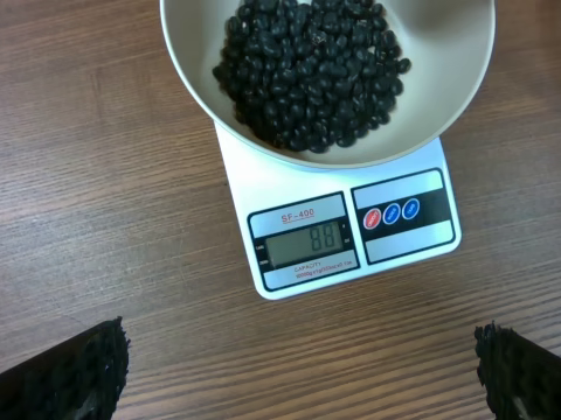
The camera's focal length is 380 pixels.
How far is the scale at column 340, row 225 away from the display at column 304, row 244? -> Straight line: 0.028 m.
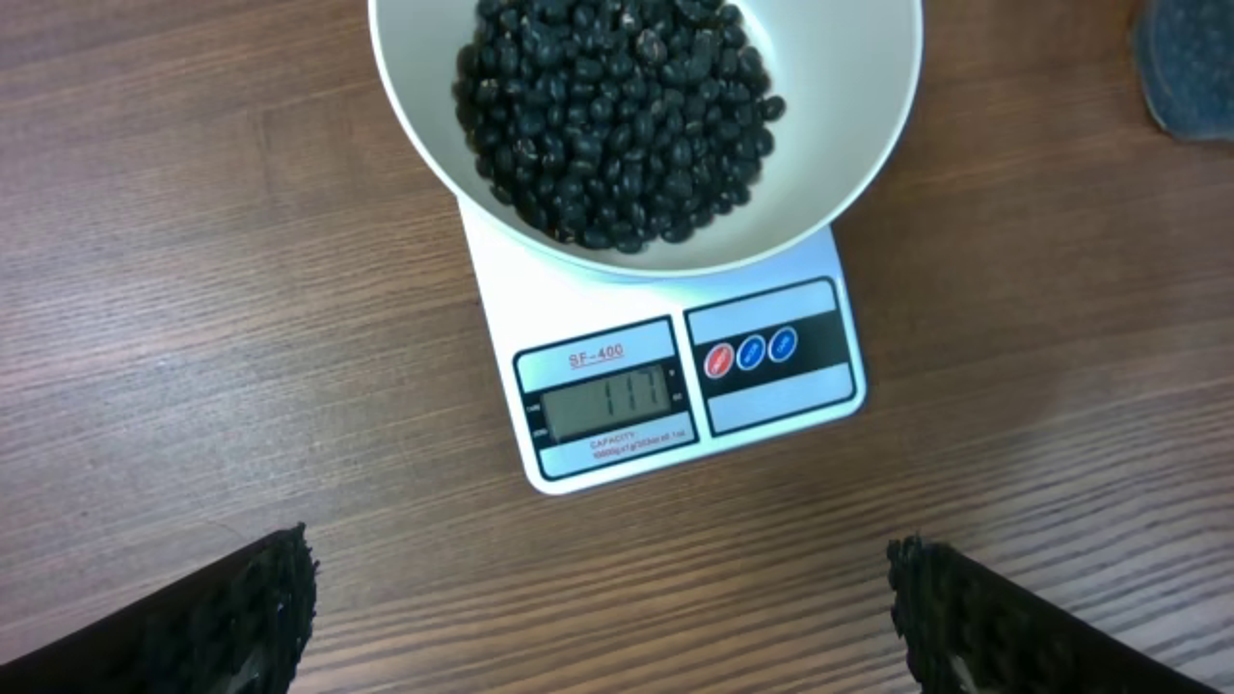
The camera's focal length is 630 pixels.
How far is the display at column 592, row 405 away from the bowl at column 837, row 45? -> Straight line: 0.165 m.
